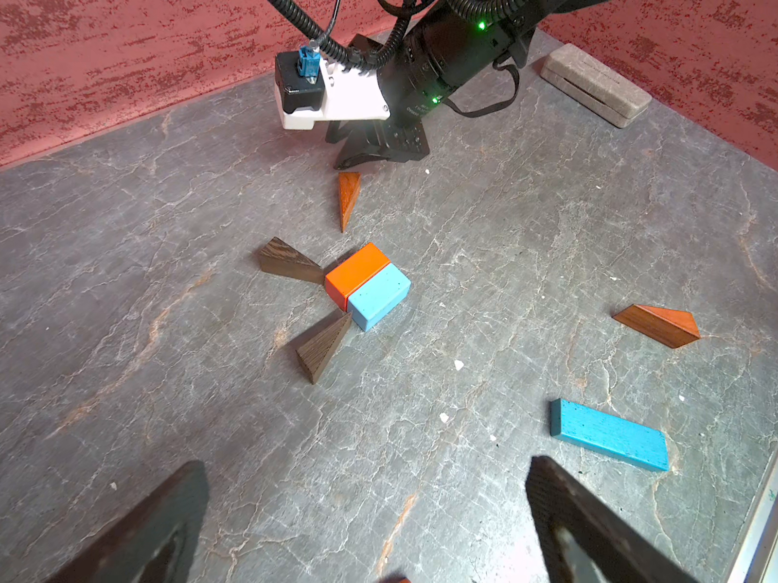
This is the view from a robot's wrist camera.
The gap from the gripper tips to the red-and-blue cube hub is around 22 cm.
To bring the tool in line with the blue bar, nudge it right.
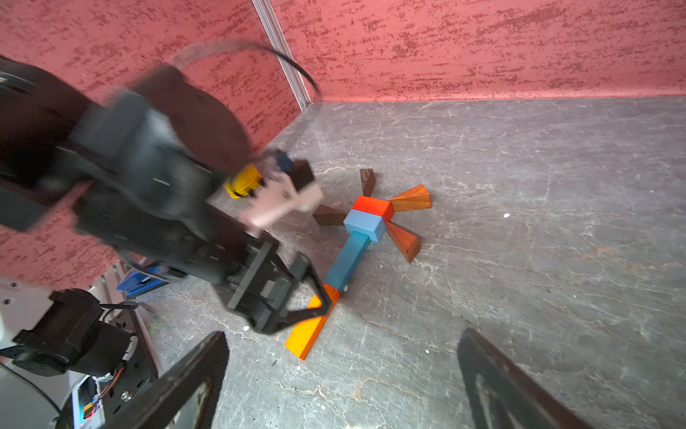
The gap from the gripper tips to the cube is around 29 cm.
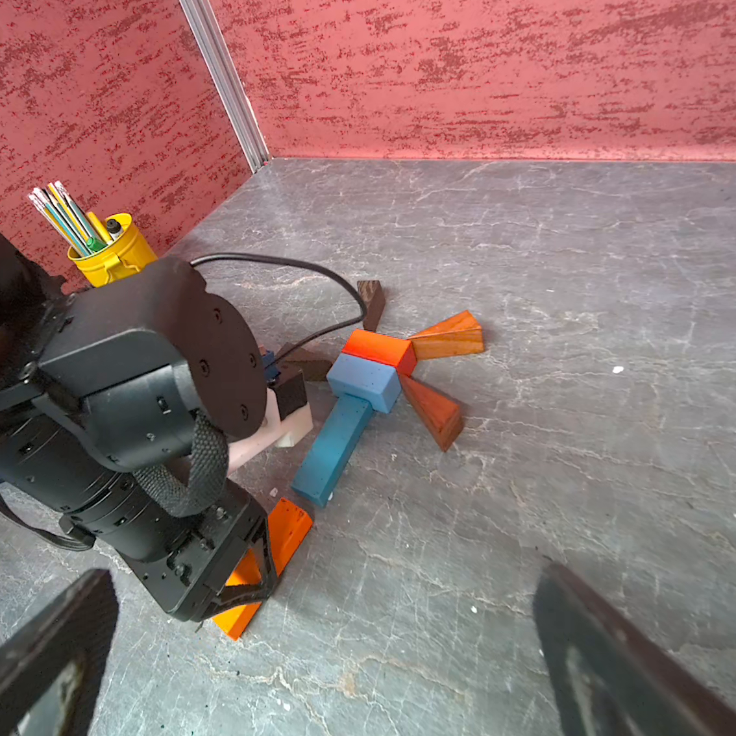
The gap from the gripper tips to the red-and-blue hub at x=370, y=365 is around 30 cm.
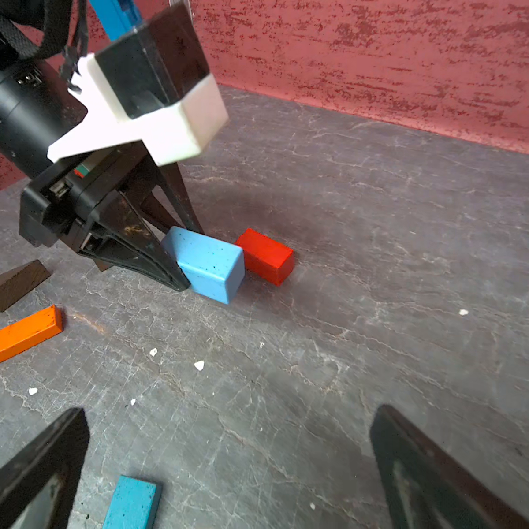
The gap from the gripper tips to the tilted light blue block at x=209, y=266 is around 11 cm.
